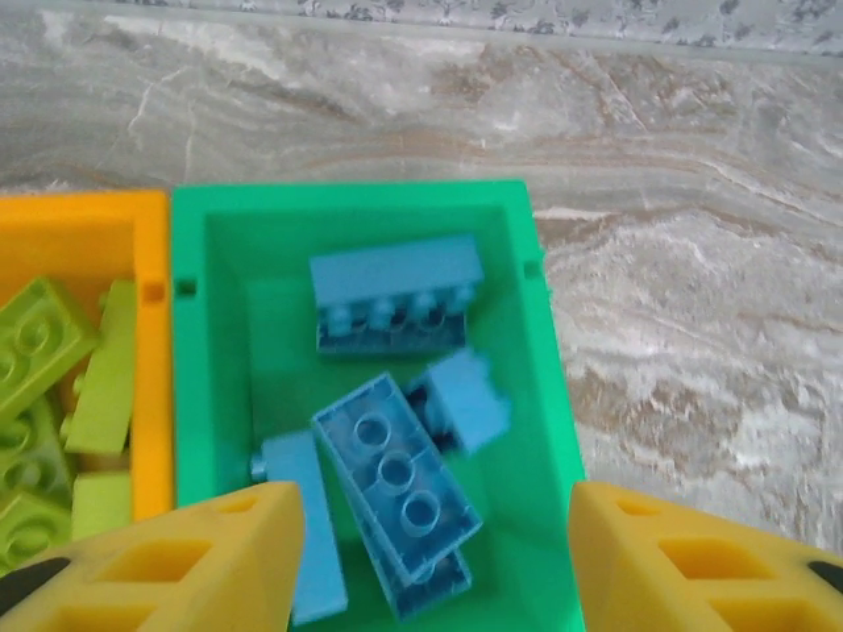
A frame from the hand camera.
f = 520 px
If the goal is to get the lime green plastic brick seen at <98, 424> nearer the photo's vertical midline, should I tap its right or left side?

left

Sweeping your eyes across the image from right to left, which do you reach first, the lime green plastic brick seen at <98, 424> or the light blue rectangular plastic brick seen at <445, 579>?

the light blue rectangular plastic brick

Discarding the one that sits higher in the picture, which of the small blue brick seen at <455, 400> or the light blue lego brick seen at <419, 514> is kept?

the light blue lego brick

